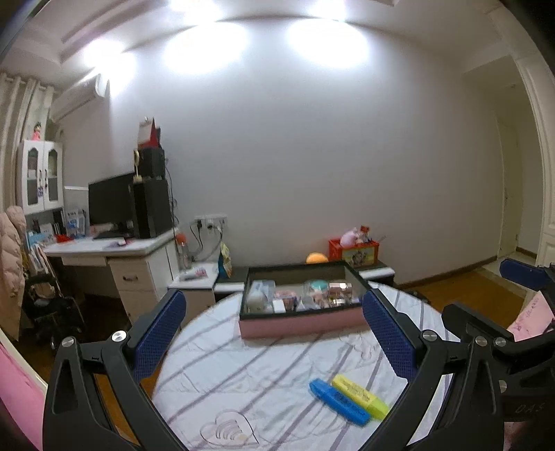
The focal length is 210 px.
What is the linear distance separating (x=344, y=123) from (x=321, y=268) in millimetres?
1276

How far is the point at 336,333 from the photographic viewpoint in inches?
14.10

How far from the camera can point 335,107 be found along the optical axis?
1374 millimetres

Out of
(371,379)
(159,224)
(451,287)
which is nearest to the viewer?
(371,379)

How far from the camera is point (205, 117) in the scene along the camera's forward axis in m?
1.35

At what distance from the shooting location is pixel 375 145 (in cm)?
143.8

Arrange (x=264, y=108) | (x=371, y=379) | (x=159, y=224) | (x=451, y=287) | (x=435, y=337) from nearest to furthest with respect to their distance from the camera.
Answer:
(x=435, y=337) < (x=371, y=379) < (x=159, y=224) < (x=264, y=108) < (x=451, y=287)

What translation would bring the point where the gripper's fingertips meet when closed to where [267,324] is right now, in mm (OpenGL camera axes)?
(-8, -139, -230)

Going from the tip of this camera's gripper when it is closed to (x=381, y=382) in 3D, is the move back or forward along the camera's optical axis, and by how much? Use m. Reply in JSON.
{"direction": "forward", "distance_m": 0.090}

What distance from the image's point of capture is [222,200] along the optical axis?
4.836 feet

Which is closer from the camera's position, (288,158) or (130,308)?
(130,308)

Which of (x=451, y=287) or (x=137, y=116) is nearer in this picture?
(x=137, y=116)

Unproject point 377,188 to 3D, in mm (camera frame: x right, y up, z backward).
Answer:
(816, 308, -1503)

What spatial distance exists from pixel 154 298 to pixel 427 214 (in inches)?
86.58

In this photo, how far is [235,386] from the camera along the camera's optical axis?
0.25 m

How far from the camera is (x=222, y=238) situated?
4.976ft

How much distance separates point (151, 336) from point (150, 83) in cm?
199.0

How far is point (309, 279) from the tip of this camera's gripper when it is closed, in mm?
474

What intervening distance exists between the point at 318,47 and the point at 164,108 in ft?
4.41

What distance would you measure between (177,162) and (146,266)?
80.5cm

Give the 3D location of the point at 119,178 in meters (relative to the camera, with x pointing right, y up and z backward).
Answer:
(-1.125, 0.367, -1.245)

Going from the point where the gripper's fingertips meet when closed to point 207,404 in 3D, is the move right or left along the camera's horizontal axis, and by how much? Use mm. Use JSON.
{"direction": "left", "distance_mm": 88}

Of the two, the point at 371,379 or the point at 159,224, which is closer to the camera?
the point at 371,379

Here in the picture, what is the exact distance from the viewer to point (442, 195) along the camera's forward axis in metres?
1.53

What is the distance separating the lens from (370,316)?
0.315 ft

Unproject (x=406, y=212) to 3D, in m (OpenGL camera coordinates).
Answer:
(1.128, 0.135, -1.549)

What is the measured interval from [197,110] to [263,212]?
91.5 cm
